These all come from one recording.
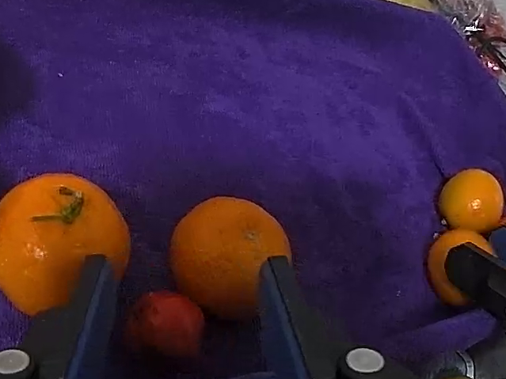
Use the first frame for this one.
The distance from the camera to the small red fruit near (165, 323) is 5.3 inches.
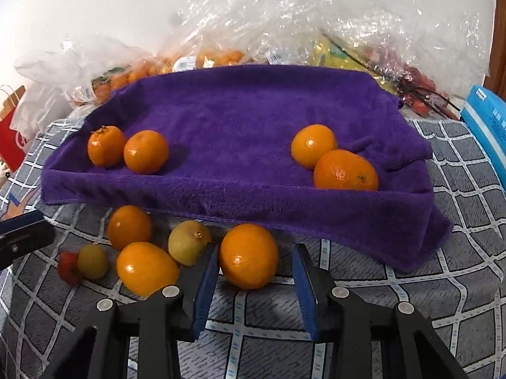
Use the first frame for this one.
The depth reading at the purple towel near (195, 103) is 8.8 inches.
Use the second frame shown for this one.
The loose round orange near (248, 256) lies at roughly 4.0 inches from the camera.
